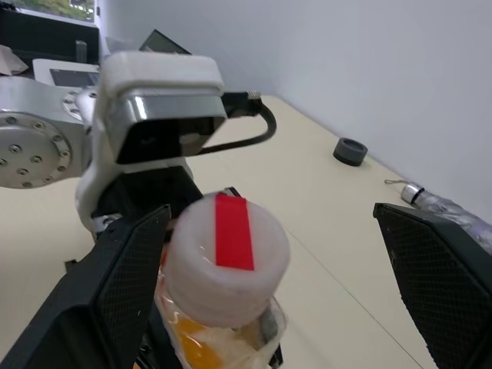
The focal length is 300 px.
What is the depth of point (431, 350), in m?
0.072
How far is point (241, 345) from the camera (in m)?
0.107
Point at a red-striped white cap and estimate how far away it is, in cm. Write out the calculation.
Location: (225, 250)
Edges: (194, 320), (252, 203)
Size in pixels = sqrt((252 - 194)^2 + (320 - 203)^2) = 131 px
True size: about 4.5 cm
Depth = focal length * true size / size in pixels = 300 * 4.5 / 131 = 10.3 cm
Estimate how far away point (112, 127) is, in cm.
12.2
